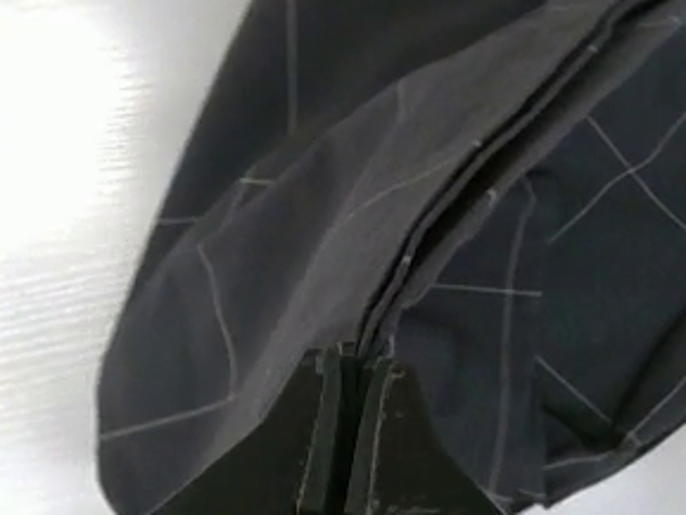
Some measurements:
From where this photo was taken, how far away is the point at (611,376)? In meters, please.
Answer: about 0.403 meters
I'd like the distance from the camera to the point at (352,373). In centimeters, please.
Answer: about 13.5 centimeters
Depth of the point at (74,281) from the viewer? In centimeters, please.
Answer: about 37.1 centimeters
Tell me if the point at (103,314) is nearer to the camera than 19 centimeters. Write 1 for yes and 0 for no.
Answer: 0
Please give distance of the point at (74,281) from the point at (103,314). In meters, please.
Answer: about 0.017 meters
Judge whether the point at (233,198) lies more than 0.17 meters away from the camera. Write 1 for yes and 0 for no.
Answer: 1
